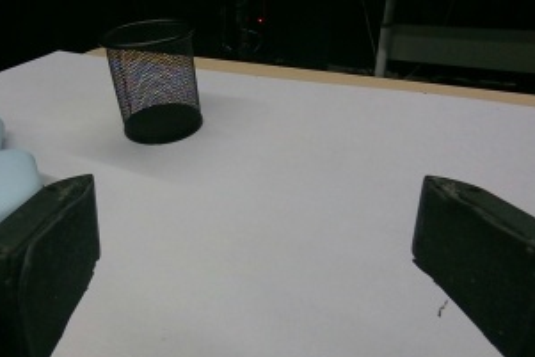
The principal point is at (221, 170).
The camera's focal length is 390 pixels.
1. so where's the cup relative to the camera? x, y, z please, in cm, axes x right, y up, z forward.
-6.1, 8.1, 34.0
